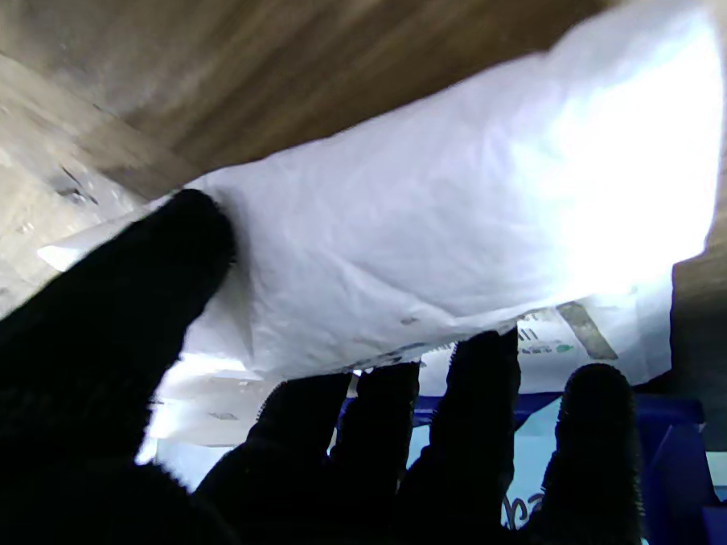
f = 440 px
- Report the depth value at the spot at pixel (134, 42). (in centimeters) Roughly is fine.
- 8 centimeters
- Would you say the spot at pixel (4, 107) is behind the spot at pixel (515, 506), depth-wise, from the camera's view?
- No
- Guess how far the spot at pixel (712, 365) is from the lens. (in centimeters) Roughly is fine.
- 19 centimeters
